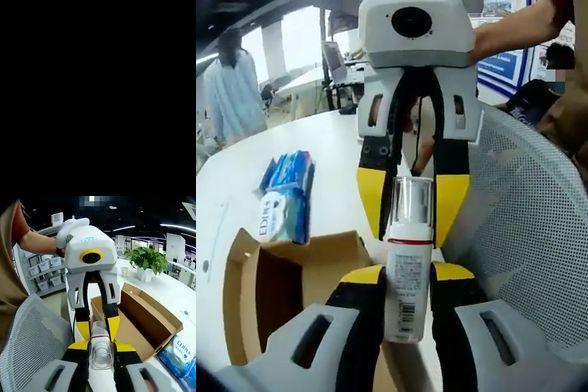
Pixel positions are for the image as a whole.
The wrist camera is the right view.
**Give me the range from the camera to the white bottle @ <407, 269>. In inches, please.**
3.8

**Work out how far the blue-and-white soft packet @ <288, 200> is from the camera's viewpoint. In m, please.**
0.273

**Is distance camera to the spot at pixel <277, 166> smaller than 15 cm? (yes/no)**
no

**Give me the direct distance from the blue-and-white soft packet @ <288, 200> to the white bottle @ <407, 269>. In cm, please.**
26.6

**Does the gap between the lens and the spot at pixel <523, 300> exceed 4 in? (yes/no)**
yes

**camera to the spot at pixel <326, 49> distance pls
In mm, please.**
576

